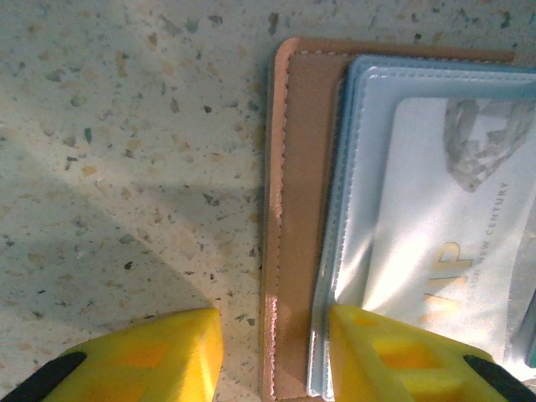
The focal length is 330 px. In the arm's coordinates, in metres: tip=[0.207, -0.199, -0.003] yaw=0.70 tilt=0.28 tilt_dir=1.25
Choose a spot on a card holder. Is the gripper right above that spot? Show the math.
Card holder: pixel (295, 202)
Spot straight below the gripper: (272, 320)
Error right in the picture ≈ 0.005 m
Error up in the picture ≈ 0.036 m
Picture right, in the arm's axes = (cos(yaw), sin(yaw)) = (cos(0.70), sin(0.70)) = (0.765, 0.644)
Picture up, in the arm's axes = (-sin(yaw), cos(yaw)) = (-0.644, 0.765)
Move = error right × picture right + error up × picture up = 0.005 × (0.765, 0.644) + 0.036 × (-0.644, 0.765) = (-0.019, 0.031) m
New position = tip + move = (0.207, -0.199) + (-0.019, 0.031) = (0.188, -0.168) m
Length of the move = √((-0.019)² + 0.031²) = 0.036 m
Lined up (within 0.02 m)? 0.036 ≥ 0.02, so no
